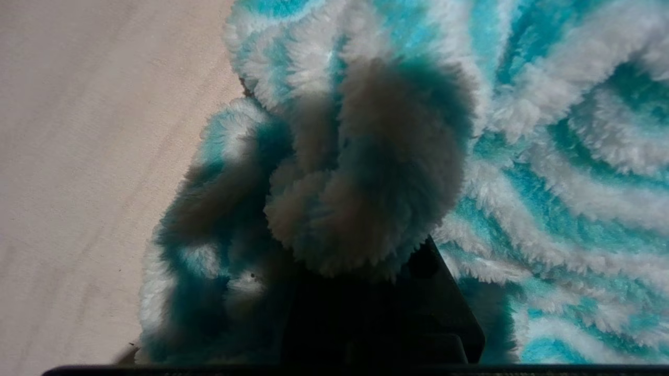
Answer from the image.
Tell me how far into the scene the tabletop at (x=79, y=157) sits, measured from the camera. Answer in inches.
Depth: 3.7 inches.
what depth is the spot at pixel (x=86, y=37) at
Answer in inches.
The spot at pixel (x=86, y=37) sits about 3.6 inches away.
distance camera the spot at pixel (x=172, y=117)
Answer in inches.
That's 3.7 inches.
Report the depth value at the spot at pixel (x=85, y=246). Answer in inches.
Maybe 3.8 inches.
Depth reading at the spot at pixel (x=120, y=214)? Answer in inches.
The spot at pixel (x=120, y=214) sits about 3.7 inches away.
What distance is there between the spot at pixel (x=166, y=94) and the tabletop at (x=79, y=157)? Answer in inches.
About 1.2 inches, straight-line.
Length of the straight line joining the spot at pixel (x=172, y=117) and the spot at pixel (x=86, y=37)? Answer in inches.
Roughly 1.2 inches.
